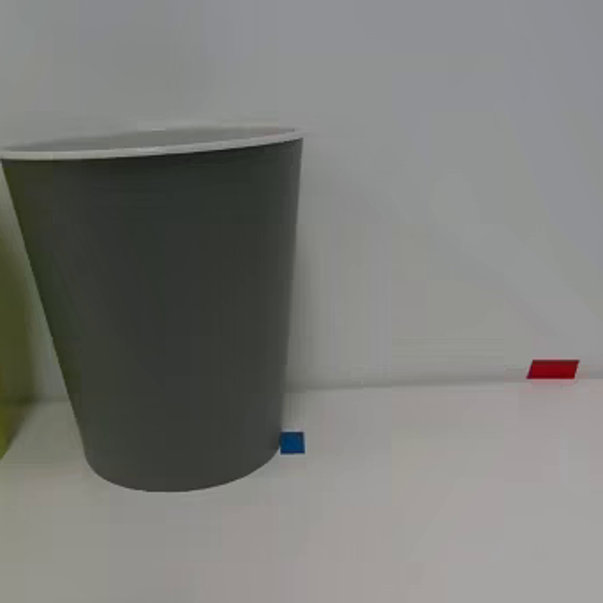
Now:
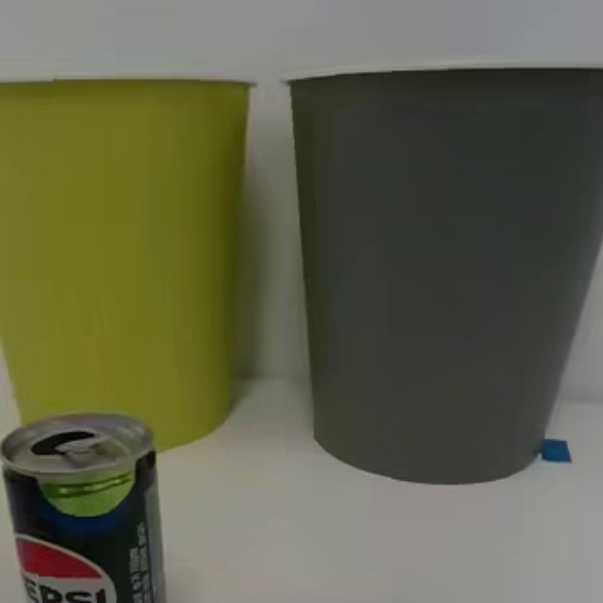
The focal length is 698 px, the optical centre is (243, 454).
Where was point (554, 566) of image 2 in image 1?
[272, 555]
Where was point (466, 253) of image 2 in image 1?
[169, 301]
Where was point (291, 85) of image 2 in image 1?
[2, 162]
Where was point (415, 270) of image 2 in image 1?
[130, 318]
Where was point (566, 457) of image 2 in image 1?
[301, 448]
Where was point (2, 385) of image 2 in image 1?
out of view
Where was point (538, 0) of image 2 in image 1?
[228, 53]
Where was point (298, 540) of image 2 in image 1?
[61, 565]
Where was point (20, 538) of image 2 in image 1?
out of view
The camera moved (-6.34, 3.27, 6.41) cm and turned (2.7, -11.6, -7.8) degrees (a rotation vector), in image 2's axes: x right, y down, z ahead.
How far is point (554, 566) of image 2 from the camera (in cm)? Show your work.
Match in image 1: (272, 555)
Lens distortion: small
Corrected for the turn = (272, 555) rotated by (-2.7, 11.6, 7.8) degrees = (400, 605)
Shift in x = 400 - 554 = -154 px
Pixels from centre = 400 - 243 = 157 px
Depth = (focal length * move right - pixels from centre * move ahead) / shift = (698 * (-6.34) - 157 * 6.41) / (-154) = (-4425.32 - 1006.37) / (-154) = -5431.69 / (-154) = 35.3 cm
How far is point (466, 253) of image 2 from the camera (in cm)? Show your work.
Match in image 1: (169, 301)
Lens distortion: small
Corrected for the turn = (169, 301) rotated by (-2.7, 11.6, 7.8) degrees = (330, 336)
Shift in x = 330 - 466 = -136 px
Pixels from centre = 330 - 243 = 87 px
Depth = (focal length * move right - pixels from centre * move ahead) / shift = (698 * (-6.34) - 87 * 6.41) / (-136) = (-4425.32 - 557.67) / (-136) = -4982.99 / (-136) = 36.6 cm
